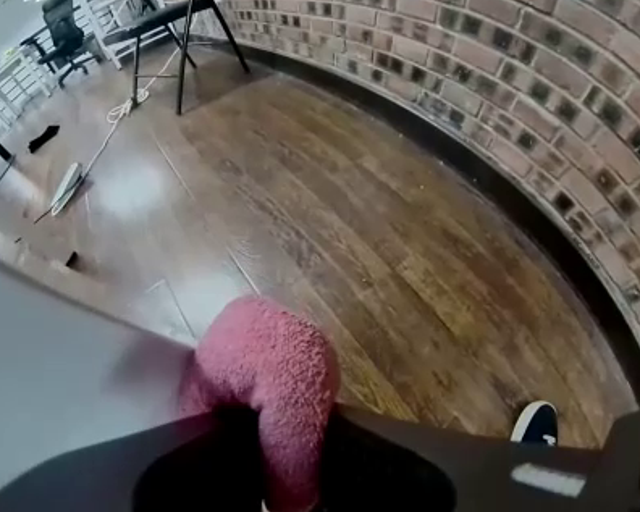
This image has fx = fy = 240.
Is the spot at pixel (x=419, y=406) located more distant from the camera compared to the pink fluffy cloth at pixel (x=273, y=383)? Yes.
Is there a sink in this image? No.
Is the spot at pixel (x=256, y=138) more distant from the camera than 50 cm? Yes.
